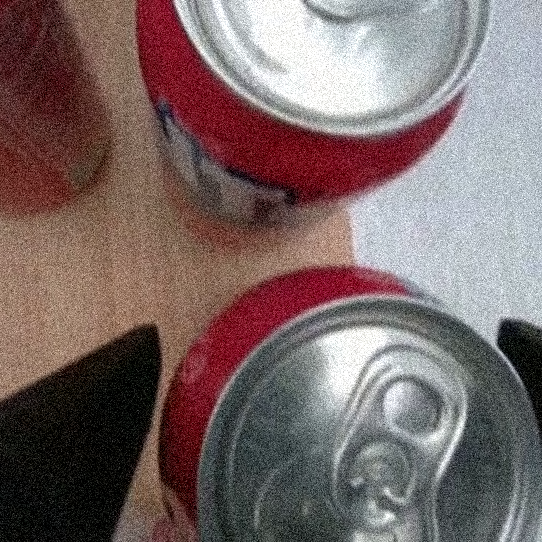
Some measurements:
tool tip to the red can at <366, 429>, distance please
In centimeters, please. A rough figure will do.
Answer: 4 centimeters
